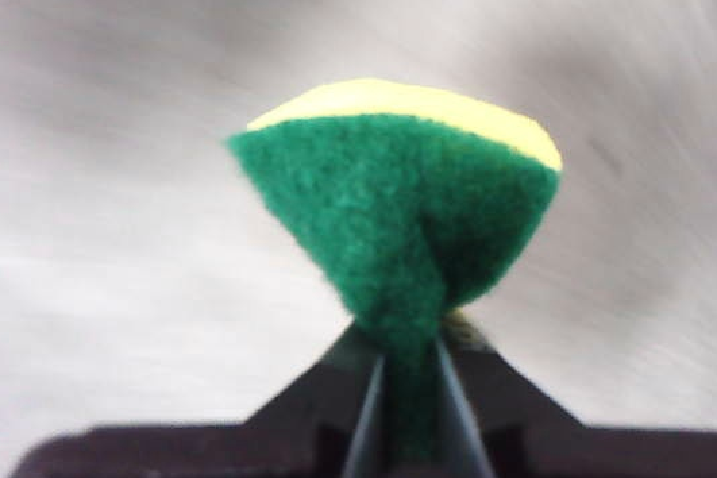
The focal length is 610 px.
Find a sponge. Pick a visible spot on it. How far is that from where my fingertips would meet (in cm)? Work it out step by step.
Where the fingertips would meet: pixel (408, 307), depth ~ 13.4 cm
Sponge: pixel (415, 191), depth ~ 10.1 cm
Forward = object depth - fingertip depth = 10.1 - 13.4 = -3.3 cm
Right of the fingertips ~ 0.1 cm
Down from the fingertips ~ -2.6 cm
Distance = sqrt(forward**2 + right**2 + down**2) = sqrt((-3.3)**2 + 0.1**2 + (-2.6)**2) = 4.2 cm
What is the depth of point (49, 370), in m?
0.246
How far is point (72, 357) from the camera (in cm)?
24.2
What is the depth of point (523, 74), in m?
0.189
